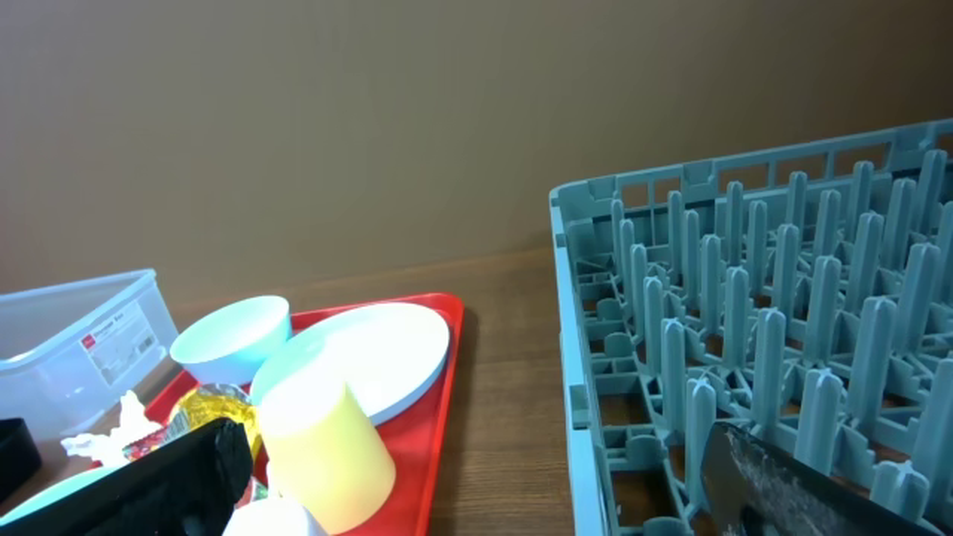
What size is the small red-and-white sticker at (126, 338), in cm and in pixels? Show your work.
True size ≈ 7.0 cm
Edges: (92, 363), (147, 323)
Apparent size = √((147 - 92)² + (363 - 323)²) = 68 px
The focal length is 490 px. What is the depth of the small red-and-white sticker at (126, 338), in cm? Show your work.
Distance from the camera = focal length · true size / apparent size = 490 · 7.0 / 68 = 50.4 cm
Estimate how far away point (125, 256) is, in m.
0.698
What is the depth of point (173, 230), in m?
0.670
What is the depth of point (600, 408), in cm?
34.9
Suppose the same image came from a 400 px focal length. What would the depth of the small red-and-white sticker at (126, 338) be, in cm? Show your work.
Distance from the camera = focal length · true size / apparent size = 400 · 7.0 / 68 = 41.2 cm
